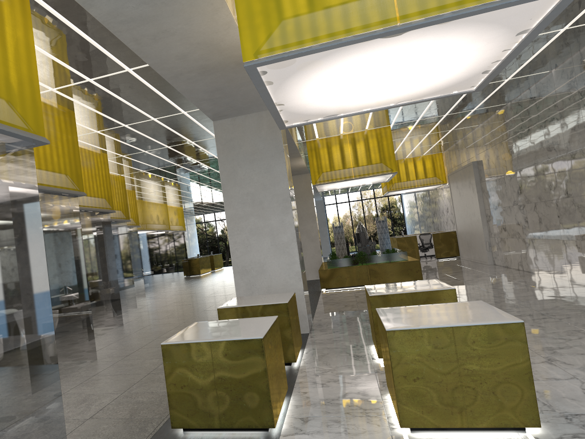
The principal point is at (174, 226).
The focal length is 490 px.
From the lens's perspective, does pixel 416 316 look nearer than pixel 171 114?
Yes

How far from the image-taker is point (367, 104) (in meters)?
7.50

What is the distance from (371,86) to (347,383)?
14.1 ft

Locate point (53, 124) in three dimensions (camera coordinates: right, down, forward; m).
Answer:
(-2.64, -2.25, 10.72)

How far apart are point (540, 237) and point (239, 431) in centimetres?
1505

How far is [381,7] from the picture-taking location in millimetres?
4760

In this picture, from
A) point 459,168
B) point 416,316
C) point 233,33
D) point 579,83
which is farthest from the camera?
point 459,168

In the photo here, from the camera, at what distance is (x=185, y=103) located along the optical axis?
12143 millimetres

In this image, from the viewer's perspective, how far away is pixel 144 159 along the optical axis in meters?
18.5

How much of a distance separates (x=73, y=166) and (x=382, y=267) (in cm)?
1279

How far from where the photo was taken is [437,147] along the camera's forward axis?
81.8 feet

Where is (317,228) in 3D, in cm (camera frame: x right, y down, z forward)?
(722, 10, 2456)

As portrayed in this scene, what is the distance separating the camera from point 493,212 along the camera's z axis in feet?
66.1

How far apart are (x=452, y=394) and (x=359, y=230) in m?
18.5

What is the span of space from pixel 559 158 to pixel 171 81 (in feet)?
39.1

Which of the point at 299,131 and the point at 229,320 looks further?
the point at 299,131

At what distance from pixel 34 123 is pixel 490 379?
19.1 ft

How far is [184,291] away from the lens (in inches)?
1067

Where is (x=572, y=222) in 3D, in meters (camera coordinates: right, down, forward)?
(11.05, -0.13, 13.53)

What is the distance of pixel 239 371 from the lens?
5.79 m

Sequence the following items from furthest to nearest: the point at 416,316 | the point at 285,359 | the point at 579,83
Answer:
the point at 579,83, the point at 285,359, the point at 416,316

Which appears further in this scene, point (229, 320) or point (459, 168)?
point (459, 168)

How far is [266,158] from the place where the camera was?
11723mm
